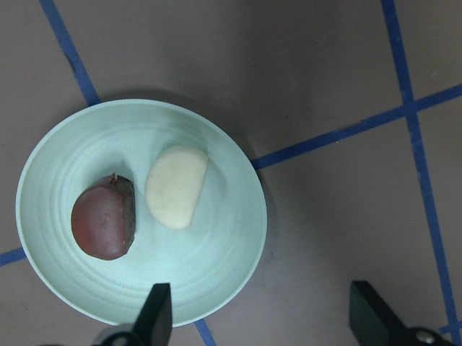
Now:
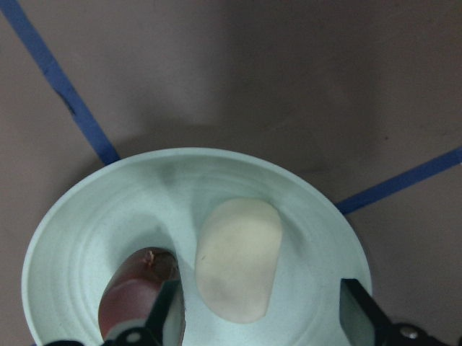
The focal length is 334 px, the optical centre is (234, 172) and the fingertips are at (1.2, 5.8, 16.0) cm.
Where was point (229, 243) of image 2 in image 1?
[170, 167]
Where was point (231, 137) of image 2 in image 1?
[182, 103]
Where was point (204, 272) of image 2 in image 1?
[151, 186]
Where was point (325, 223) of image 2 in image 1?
[241, 169]
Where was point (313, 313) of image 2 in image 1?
[230, 242]
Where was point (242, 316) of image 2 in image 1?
[175, 222]
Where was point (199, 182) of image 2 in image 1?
[157, 132]
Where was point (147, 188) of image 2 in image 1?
[119, 131]
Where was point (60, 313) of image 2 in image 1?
[41, 219]
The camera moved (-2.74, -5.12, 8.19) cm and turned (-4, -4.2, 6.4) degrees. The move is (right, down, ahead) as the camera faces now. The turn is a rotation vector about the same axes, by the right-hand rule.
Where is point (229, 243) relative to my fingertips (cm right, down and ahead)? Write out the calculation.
Same point in image 1: (170, 167)
Lens distortion: small
With the camera's turn undone = (170, 167) rotated by (4, 4.2, -6.4) degrees = (193, 150)
Parallax in y = 150 − 243 = -93 px
Pixels from centre = 150 − 172 = -22 px
Depth = (focal length × move down − pixels from centre × move ahead) ÷ parallax = (334 × (-5.12) − (-22) × 8.19) ÷ (-93) = (-1710.08 − (-180.18)) ÷ (-93) = -1529.9 ÷ (-93) = 16.5 cm
Right of the camera = (x − centre x) × depth ÷ focal length = (229 − 234) × 16.5 ÷ 334 = -0.2 cm
Down from the camera = (y − centre y) × depth ÷ focal length = (243 − 172) × 16.5 ÷ 334 = 3.5 cm
From the fingertips = (right, down, depth) − fingertips = (-0.2, 3.5, 16.5) − (1.2, 5.8, 16.0) = (-1.4, -2.3, 0.5) cm
Between the fingers? no
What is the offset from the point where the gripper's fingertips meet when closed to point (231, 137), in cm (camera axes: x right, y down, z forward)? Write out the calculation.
Same point in image 1: (182, 103)
Lens distortion: small
With the camera's turn undone = (182, 103) rotated by (4, 4.2, -6.4) degrees = (197, 84)
Parallax in y = 84 − 137 = -53 px
Pixels from centre = 84 − 172 = -88 px
Depth = (focal length × move down − pixels from centre × move ahead) ÷ parallax = (334 × (-5.12) − (-88) × 8.19) ÷ (-53) = (-1710.08 − (-720.72)) ÷ (-53) = -989.36 ÷ (-53) = 18.7 cm
Right of the camera = (x − centre x) × depth ÷ focal length = (231 − 234) × 18.7 ÷ 334 = -0.2 cm
Down from the camera = (y − centre y) × depth ÷ focal length = (137 − 172) × 18.7 ÷ 334 = -2.0 cm
From the fingertips = (right, down, depth) − fingertips = (-0.2, -2.0, 18.7) − (1.2, 5.8, 16.0) = (-1.4, -7.8, 2.7) cm
Between the fingers? no
